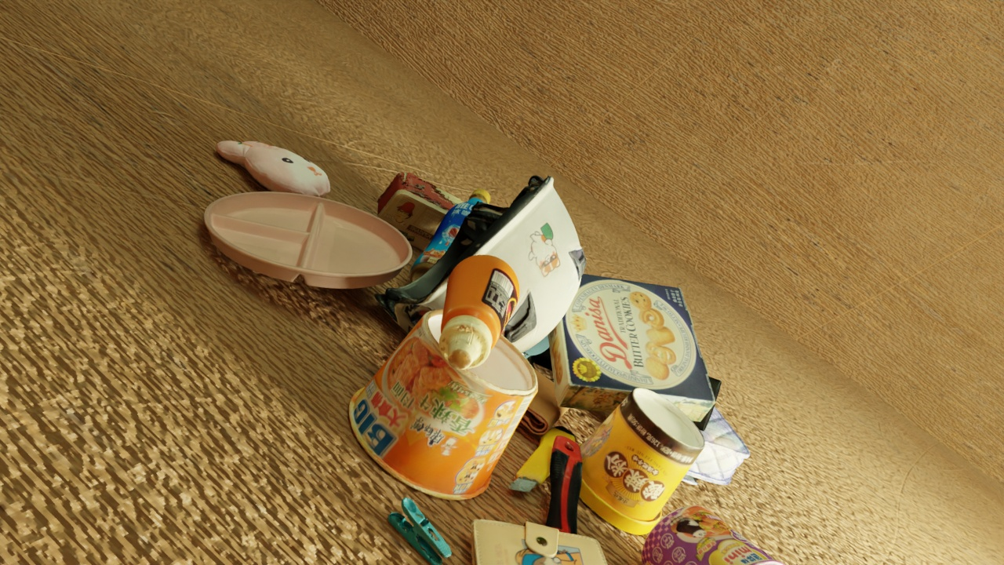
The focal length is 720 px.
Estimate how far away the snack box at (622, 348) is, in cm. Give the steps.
Opposite edges: (549, 349), (700, 351)
Physical size across the view ≈ 18.3 cm
Apparent size = √((700 - 549)² + (351 - 349)²) = 151 px
Distance from the camera = focal length · physical size / apparent size = 720 · 18.3 / 151 = 87.3 cm
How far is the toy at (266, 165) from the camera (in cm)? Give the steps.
Opposite edges: (217, 152), (329, 180)
Physical size across the view ≈ 15.9 cm
Apparent size = √((329 - 217)² + (180 - 152)²) = 115 px
Distance from the camera = focal length · physical size / apparent size = 720 · 15.9 / 115 = 99.5 cm
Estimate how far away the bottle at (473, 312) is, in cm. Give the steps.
Opposite edges: (489, 255), (468, 369)
Physical size across the view ≈ 9.7 cm
Apparent size = √((489 - 468)² + (369 - 255)²) = 116 px
Distance from the camera = focal length · physical size / apparent size = 720 · 9.7 / 116 = 60.2 cm
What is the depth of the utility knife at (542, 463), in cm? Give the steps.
Opposite edges: (565, 429), (519, 491)
Physical size across the view ≈ 8.2 cm
Apparent size = √((565 - 519)² + (491 - 429)²) = 77 px
Distance from the camera = focal length · physical size / apparent size = 720 · 8.2 / 77 = 76.7 cm
